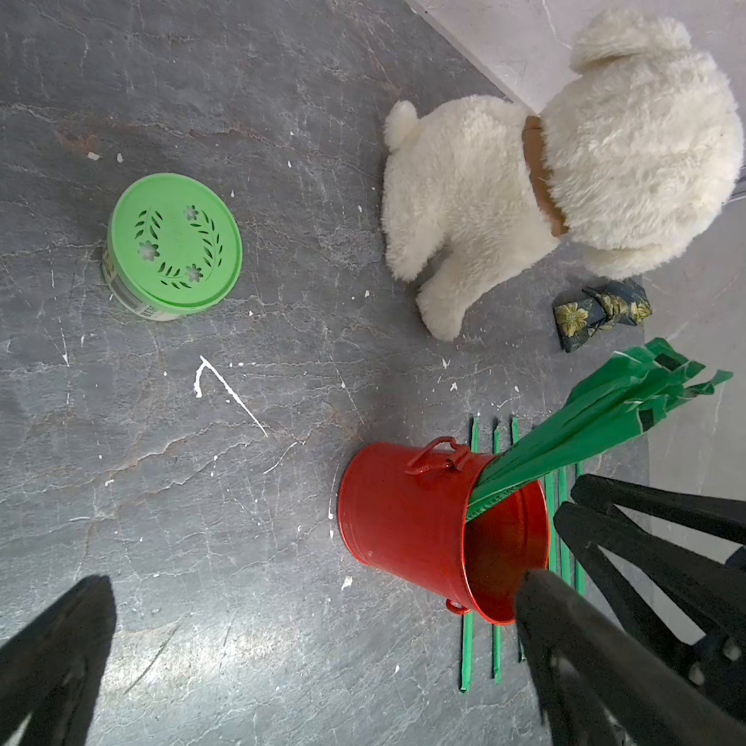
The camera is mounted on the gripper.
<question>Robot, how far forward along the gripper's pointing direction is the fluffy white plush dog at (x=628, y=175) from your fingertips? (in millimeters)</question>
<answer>221 millimeters</answer>
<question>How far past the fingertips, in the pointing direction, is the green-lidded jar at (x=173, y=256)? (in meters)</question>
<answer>0.154 meters</answer>
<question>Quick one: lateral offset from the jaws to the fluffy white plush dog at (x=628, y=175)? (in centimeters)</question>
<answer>Right 19.3 centimeters</answer>
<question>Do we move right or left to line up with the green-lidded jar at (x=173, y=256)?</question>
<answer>Left</answer>
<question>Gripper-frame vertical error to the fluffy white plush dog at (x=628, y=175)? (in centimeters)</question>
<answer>Up 6.6 centimeters</answer>
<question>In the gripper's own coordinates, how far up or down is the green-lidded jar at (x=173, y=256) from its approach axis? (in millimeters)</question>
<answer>Up 35 millimeters</answer>
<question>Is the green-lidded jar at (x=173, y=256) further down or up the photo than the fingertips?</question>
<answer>Up</answer>
